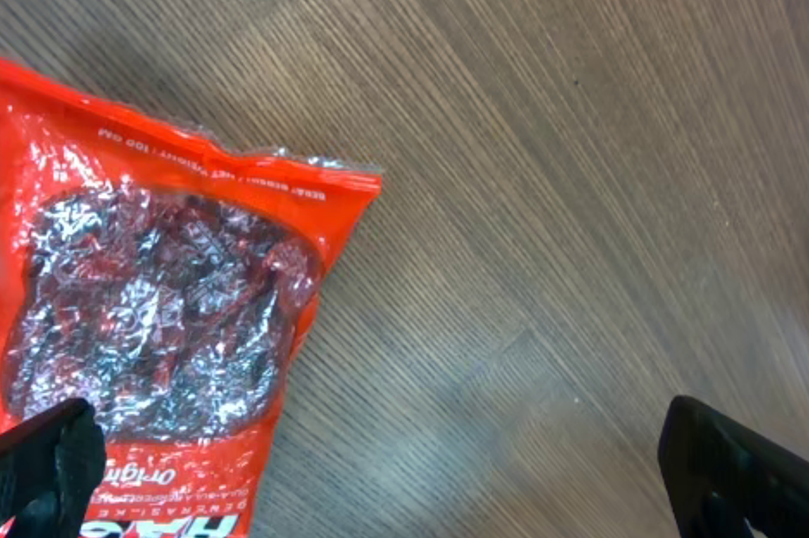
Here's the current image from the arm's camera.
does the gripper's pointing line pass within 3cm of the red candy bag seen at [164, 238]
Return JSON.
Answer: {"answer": false}
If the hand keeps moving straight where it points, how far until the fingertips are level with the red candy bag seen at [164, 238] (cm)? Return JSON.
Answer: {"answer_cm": 6.6}
